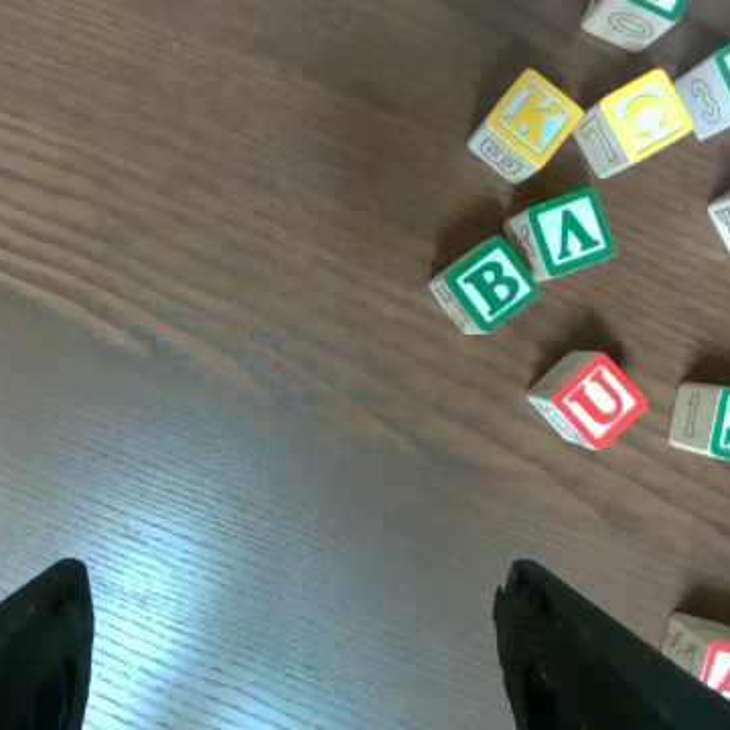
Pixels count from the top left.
If a level laser beam moves upward across the image from its bottom, which of the block at x=518, y=138 or the cube at x=585, y=396 does it cross first? the cube
Counting pixel rows from the top of the image, which of the block at x=518, y=138 or the cube at x=585, y=396 has the higher row index? the cube
Which of the gripper's sides, right or left, faces away from the cube at x=585, y=396 from the wrist camera's view? left
